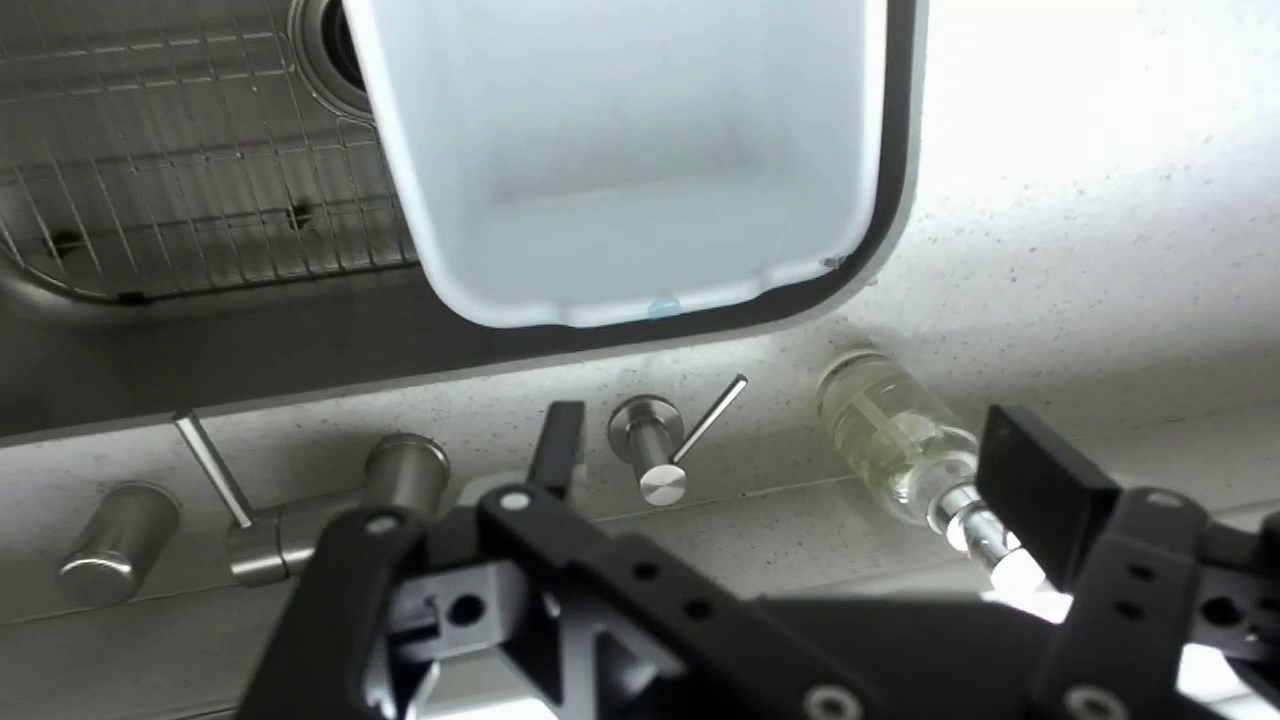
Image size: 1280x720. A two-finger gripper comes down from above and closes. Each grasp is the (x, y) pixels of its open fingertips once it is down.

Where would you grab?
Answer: [[66, 519], [174, 571]]

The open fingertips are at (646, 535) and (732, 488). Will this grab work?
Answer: No

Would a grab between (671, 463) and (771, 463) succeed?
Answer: No

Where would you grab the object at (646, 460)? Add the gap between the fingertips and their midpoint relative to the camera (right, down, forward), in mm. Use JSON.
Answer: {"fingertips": [[616, 492], [704, 442]], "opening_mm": 65, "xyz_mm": [10, 67, 468]}

